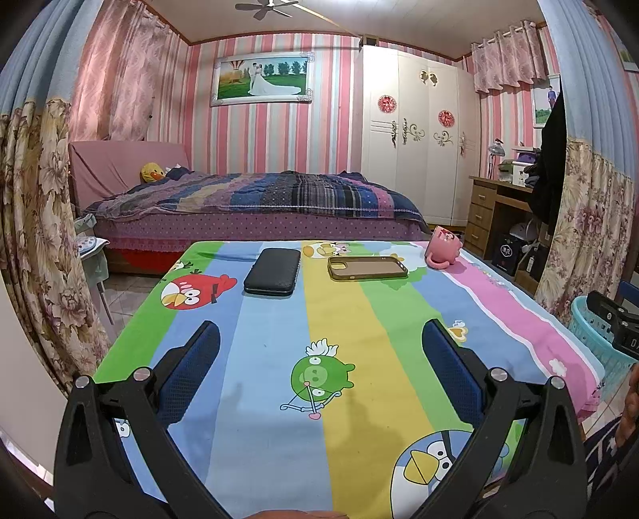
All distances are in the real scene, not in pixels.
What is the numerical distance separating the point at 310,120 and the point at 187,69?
1999mm

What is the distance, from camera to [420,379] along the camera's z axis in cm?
22.3

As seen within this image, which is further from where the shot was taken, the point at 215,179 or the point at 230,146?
the point at 230,146

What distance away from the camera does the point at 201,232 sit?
1.197 m

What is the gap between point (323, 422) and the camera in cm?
17.9

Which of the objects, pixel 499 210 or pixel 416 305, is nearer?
pixel 416 305

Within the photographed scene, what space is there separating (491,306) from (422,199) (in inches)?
100.49

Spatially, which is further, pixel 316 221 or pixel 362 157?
pixel 362 157

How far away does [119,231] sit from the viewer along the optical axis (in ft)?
3.773

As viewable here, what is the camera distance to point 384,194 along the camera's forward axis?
1318mm

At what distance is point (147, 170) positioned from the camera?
184.5cm

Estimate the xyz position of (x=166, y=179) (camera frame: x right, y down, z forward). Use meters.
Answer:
(-1.518, -0.738, 2.028)

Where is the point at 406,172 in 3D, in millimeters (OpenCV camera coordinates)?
(961, -901, 2519)

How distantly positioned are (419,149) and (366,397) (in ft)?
9.172

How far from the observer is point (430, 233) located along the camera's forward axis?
4.100ft

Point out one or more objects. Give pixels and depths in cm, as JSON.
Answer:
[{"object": "striped cartoon cloth", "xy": [360, 319], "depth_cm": 32.6}]

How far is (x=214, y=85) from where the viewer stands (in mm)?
2517

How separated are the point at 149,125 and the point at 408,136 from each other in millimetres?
2882
